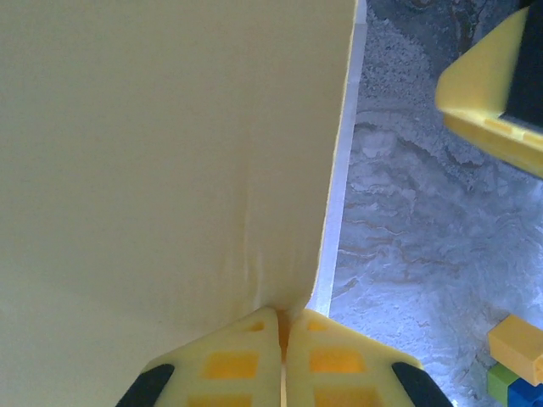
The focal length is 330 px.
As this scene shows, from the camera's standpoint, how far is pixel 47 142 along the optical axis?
0.127 meters

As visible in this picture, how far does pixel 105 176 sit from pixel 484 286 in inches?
11.40

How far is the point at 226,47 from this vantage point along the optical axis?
12.6cm

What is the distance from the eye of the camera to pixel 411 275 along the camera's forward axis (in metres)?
0.234

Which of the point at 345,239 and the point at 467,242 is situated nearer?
the point at 345,239

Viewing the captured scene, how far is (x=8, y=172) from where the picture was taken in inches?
4.98

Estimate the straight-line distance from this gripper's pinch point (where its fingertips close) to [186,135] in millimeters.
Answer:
82

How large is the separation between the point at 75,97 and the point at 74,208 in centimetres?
4.3

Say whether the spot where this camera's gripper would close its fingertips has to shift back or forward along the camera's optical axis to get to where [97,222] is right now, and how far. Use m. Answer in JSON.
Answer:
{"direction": "forward", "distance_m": 0.042}

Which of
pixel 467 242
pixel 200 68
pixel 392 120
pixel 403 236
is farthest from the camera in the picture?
pixel 467 242

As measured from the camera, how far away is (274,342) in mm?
71

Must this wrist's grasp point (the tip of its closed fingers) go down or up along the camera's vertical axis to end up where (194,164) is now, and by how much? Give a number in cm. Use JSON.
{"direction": "up", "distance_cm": 5.0}

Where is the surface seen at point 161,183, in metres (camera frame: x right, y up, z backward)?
(-0.046, 0.008, -0.133)

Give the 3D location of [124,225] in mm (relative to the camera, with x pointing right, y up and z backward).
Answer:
(-62, -9, -135)

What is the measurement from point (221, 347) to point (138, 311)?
84 mm

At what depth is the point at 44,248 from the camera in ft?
0.439

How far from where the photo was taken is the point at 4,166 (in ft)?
0.412

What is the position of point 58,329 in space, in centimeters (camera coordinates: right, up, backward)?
(-9.2, -5.4, -14.1)

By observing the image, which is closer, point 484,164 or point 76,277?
point 76,277

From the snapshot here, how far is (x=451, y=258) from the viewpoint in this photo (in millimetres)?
246

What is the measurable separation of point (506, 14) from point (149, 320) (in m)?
0.266

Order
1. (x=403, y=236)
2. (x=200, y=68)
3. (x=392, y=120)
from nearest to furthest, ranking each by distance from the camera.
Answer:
(x=200, y=68)
(x=392, y=120)
(x=403, y=236)

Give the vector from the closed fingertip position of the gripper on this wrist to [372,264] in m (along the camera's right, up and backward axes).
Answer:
(0.061, -0.005, -0.123)

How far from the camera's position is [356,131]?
18.5 cm

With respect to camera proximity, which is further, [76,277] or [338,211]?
[338,211]

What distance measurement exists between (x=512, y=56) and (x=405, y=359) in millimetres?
103

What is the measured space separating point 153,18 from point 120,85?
0.093ft
